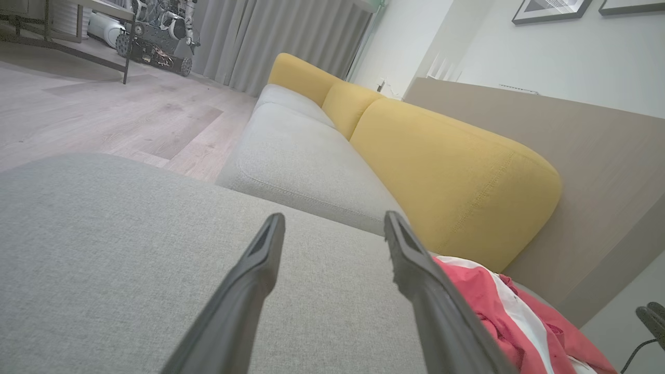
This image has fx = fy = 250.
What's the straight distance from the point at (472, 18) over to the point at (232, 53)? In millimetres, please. I get 2700 millimetres.
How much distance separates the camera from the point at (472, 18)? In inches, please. About 65.4 inches from the camera.
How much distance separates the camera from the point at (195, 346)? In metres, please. Close to 0.057 metres.
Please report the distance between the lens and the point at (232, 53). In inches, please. Estimated at 122.9 inches.
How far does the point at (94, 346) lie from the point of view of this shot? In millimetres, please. Roughly 163 millimetres from the viewpoint.
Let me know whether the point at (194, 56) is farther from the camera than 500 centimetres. no
